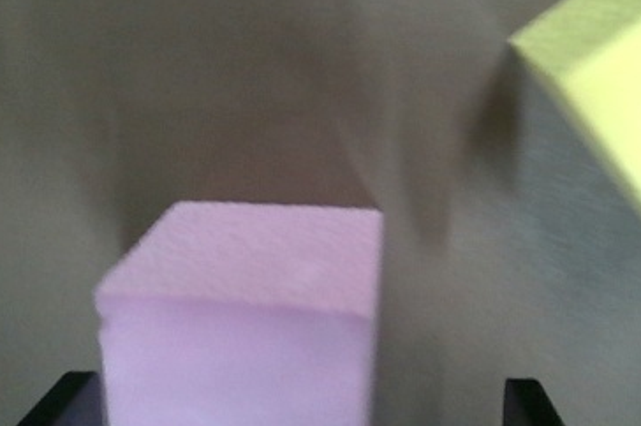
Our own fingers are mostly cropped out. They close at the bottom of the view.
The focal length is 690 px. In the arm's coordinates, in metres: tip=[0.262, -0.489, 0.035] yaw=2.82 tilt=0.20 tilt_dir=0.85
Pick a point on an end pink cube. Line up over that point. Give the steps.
End pink cube: at (240, 402)
Spot straight below the gripper: (304, 413)
Gap right in the picture ≈ -0.009 m
Gap up in the picture ≈ 0.019 m
Picture right, in the arm's axes = (cos(yaw), sin(yaw)) = (cos(2.82), sin(2.82)) = (-0.949, 0.316)
Picture up, in the arm's axes = (-sin(yaw), cos(yaw)) = (-0.316, -0.949)
Move = gap right × picture right + gap up × picture up = -0.009 × (-0.949, 0.316) + 0.019 × (-0.316, -0.949) = (0.003, -0.021) m
Goal = tip + move = (0.262, -0.489) + (0.003, -0.021) = (0.265, -0.510) m
Distance to move = √(0.003² + (-0.021)²) = 0.021 m
Lined up before moving (within 0.02 m)? 0.021 ≥ 0.02, so no
